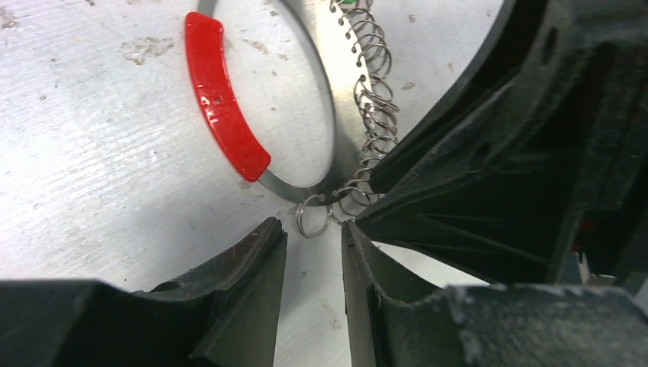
What distance is the curved red segment from the camera at? Measure in metres.
Answer: 0.161 meters
How far sideways must you move the gripper to be aligned with the curved red segment? Measure in metres.
Answer: left: 0.031 meters
